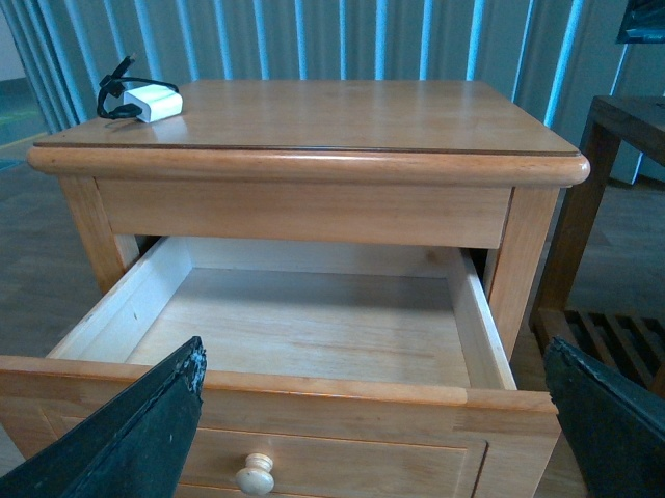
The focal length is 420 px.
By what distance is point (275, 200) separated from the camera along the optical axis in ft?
1.197

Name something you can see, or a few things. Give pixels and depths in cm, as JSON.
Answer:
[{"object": "slatted shelf", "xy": [608, 157], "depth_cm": 65.6}, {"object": "knob", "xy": [254, 475], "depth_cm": 26.2}]

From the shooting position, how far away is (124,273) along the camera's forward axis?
0.433 m

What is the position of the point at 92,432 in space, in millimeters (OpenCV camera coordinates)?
(-40, 29, 68)

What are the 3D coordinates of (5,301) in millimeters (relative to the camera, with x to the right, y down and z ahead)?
(-815, 118, 1020)

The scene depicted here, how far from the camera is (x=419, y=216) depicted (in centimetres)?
36.0

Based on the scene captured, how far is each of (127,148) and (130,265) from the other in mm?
137

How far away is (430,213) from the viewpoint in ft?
1.171

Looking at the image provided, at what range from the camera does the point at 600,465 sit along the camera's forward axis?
0.268 feet

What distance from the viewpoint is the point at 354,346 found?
1.380ft

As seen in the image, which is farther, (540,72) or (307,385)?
(540,72)

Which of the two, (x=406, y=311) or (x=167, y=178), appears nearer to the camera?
(x=167, y=178)

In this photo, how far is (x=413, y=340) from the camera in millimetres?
424

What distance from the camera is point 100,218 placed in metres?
0.397

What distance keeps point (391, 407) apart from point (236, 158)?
0.741 ft

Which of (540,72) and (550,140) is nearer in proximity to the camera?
(550,140)

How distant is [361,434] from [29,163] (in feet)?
1.198

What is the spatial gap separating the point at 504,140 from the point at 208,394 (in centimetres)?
30.3
